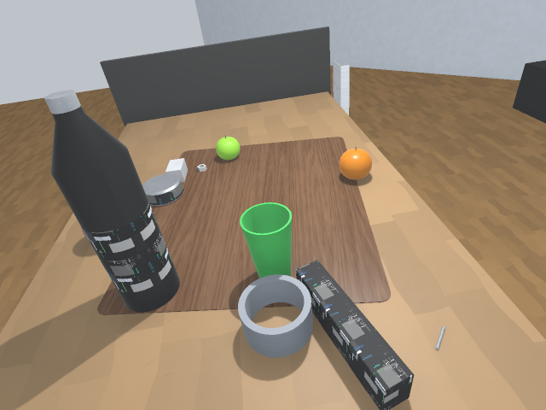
depth from camera for the bottle near (110, 205)
A: 1.526 metres
B: 0.786 metres
C: 2.961 metres
D: 0.405 metres
D
Estimate depth: the cup near (271, 244).
A: 0.461 metres
B: 0.171 metres
C: 0.758 metres
D: 0.280 metres
A
Estimate the camera's range to the box near (357, 339).
A: 0.217 metres
B: 0.381 metres
C: 0.669 metres
D: 1.174 metres
B
how far away is the surface at (519, 157) from the camera in this shot
A: 8.405 metres
B: 4.144 metres
C: 2.043 metres
C
What is the distance between the cup near (271, 244) and the box near (357, 339), measured point to point?
A: 0.157 metres
B: 0.244 metres
A
Tell me how far into the scene the surface at (231, 326) sits, measured from the camera.
A: 0.264 metres
B: 0.473 metres
B
Is the surface at (156, 297) more remote from the camera than the surface at (433, 166)?
A: No
B: Yes
A
Estimate depth: the surface at (495, 268).
A: 0.729 metres
B: 1.396 metres
B
